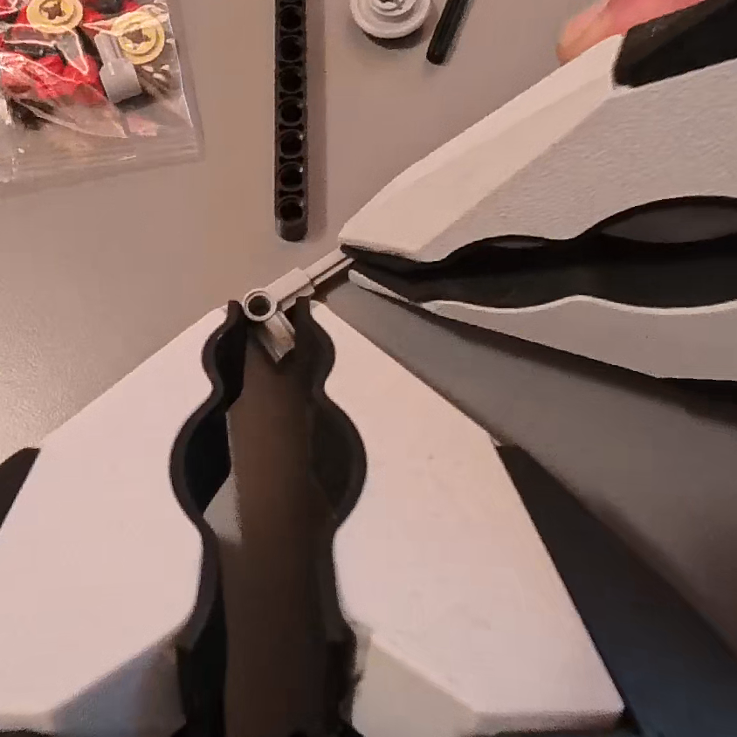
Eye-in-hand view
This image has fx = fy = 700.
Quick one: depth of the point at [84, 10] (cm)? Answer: 16.0 cm
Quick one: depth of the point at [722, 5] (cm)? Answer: 9.1 cm
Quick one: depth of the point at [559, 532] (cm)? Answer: 8.5 cm
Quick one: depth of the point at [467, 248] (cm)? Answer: 12.8 cm
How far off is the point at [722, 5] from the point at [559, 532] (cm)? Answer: 6.5 cm
